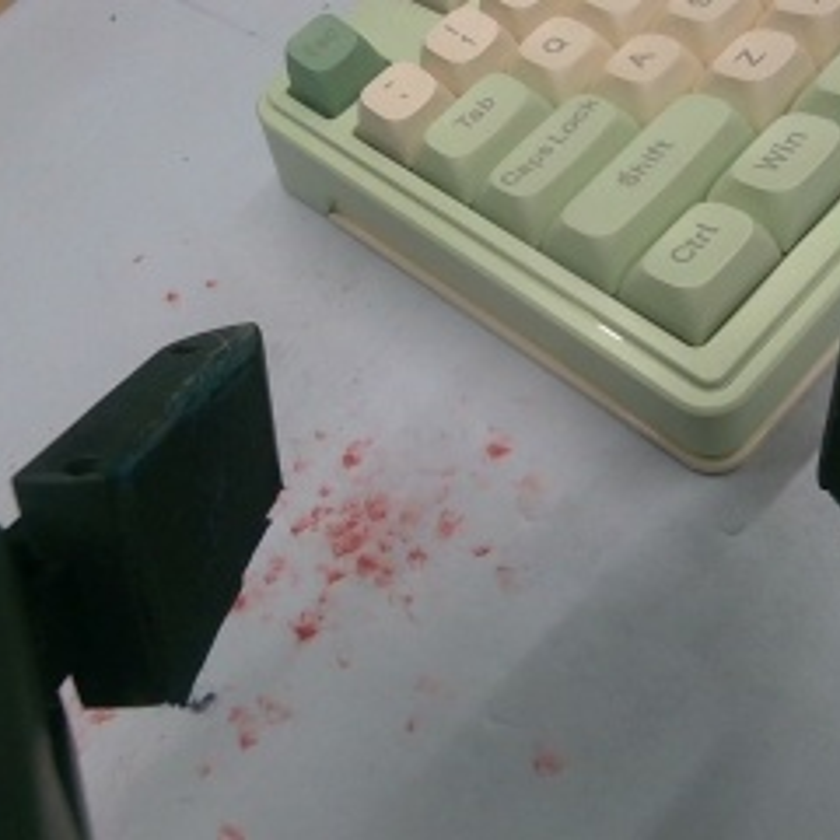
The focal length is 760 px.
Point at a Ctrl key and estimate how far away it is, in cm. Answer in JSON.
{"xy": [705, 267], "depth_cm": 12.2}
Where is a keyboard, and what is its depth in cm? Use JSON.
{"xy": [663, 176], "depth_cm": 13.2}
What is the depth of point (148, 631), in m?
0.07
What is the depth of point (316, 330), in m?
0.18
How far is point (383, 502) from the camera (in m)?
0.15
